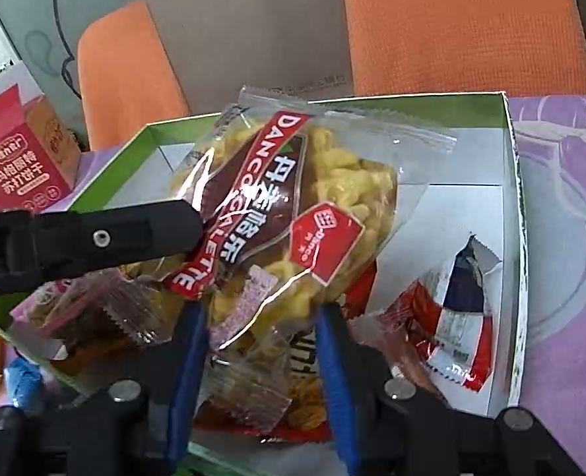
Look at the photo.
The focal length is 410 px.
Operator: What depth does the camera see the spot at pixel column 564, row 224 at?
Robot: roughly 20.1 cm
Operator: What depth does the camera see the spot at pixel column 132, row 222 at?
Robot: roughly 12.0 cm
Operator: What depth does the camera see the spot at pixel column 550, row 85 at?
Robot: roughly 46.4 cm
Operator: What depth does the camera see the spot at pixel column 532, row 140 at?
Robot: roughly 25.6 cm
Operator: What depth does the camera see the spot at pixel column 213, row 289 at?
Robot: roughly 12.8 cm
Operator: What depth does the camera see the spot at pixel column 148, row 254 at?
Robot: roughly 12.1 cm
